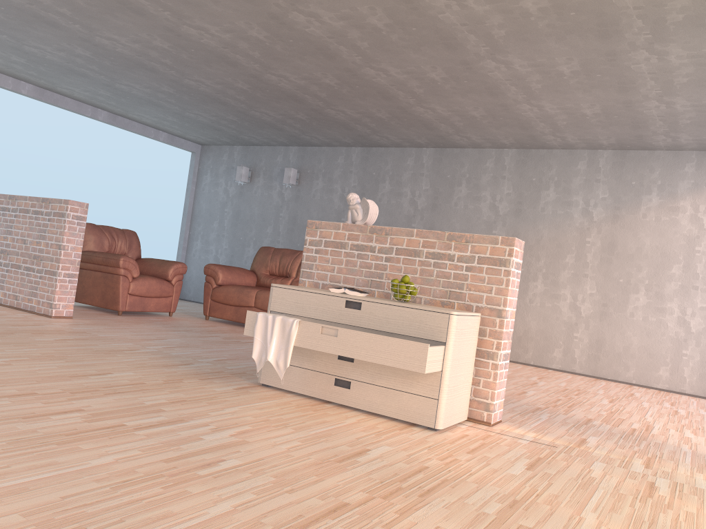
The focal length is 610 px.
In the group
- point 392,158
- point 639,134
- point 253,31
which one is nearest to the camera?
point 253,31

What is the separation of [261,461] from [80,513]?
0.74 metres

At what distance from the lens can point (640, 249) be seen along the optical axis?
6.42 m

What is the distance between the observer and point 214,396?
3192 millimetres

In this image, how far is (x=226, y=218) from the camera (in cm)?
931

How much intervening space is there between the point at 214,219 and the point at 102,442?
24.4ft

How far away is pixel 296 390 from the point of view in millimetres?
3488

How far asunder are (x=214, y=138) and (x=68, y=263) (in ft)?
13.3

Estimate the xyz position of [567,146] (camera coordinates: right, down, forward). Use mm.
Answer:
(2368, -1304, 6740)

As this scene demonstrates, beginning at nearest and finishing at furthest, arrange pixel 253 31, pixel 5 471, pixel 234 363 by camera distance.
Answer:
pixel 5 471 < pixel 234 363 < pixel 253 31

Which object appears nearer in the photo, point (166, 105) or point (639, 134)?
point (639, 134)

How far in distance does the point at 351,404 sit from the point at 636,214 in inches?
179

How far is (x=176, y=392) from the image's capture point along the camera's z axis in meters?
3.15

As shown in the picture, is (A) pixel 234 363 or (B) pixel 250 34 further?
(B) pixel 250 34

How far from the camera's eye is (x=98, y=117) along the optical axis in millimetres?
8078

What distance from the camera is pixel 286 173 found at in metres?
8.59

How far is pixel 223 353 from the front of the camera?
15.4 feet

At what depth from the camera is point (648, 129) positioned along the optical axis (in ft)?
18.8

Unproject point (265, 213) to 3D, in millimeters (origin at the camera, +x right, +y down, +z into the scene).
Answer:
(-1286, -752, 8947)

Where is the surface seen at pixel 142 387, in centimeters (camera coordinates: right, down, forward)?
(-109, 64, 317)

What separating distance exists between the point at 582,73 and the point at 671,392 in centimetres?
347

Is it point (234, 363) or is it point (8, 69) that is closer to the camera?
point (234, 363)

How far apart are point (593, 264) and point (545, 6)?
367 cm
